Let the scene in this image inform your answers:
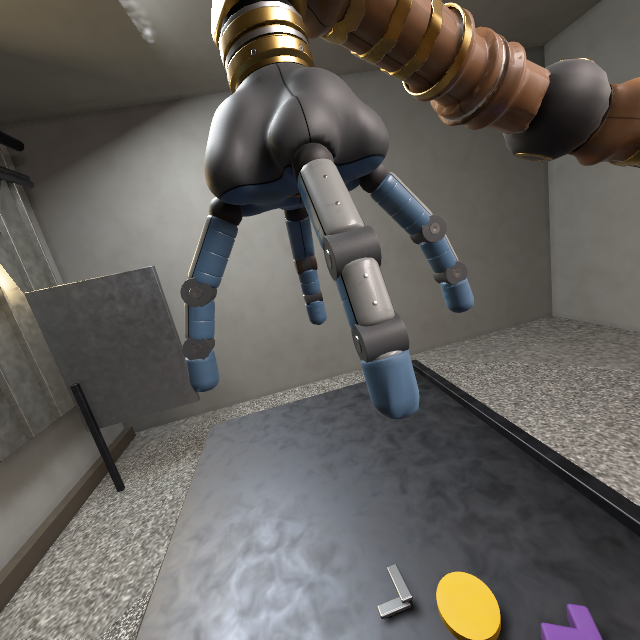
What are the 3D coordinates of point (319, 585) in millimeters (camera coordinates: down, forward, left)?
(539, 587, 1)

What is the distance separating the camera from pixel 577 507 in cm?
62.5

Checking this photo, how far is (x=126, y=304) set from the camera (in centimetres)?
209.7

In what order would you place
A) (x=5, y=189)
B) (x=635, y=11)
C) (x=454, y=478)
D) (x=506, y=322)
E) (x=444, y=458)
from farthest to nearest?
(x=506, y=322) → (x=635, y=11) → (x=5, y=189) → (x=444, y=458) → (x=454, y=478)

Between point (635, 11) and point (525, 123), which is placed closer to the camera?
point (525, 123)

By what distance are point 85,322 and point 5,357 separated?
0.49 m

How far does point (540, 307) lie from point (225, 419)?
4197 mm

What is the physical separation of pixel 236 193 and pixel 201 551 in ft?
2.88

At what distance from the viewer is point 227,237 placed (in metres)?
0.20

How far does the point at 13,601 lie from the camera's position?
161.1 cm

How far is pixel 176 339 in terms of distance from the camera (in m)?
2.20

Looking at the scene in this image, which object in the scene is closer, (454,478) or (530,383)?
(454,478)

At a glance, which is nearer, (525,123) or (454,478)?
(525,123)

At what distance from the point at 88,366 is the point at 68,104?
223.9 centimetres

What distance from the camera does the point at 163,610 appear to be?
60.4 cm

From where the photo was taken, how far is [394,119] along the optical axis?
3.08 meters

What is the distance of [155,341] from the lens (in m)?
2.18

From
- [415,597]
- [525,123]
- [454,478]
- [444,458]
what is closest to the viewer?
[525,123]

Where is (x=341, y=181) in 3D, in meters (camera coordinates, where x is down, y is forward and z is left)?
(-0.068, 0.143, -0.011)

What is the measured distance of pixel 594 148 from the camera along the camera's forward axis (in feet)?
1.21

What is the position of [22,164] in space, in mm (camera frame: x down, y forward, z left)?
(-1399, 2603, 2677)

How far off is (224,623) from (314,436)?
555mm

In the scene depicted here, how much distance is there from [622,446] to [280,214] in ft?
10.50
